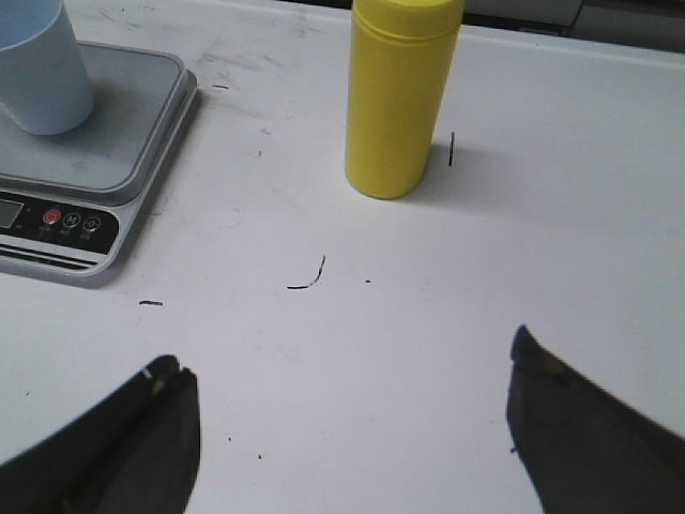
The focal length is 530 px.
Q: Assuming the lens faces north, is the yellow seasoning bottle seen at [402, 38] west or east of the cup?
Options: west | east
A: east
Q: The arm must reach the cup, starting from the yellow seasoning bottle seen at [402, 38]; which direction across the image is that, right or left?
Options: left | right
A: left
